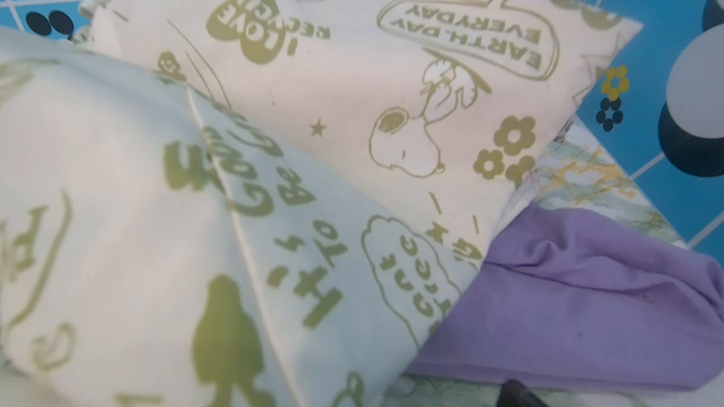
After a horizontal flip of this frame, like a selfie preview, where would the lavender cloth near (588, 307) appear: left or right?
A. left
B. right
A.
If the camera turned away from the lavender cloth near (588, 307) by mistake, from which edge of the view would the lavender cloth near (588, 307) leave, right or left?
A. right
B. left
A.
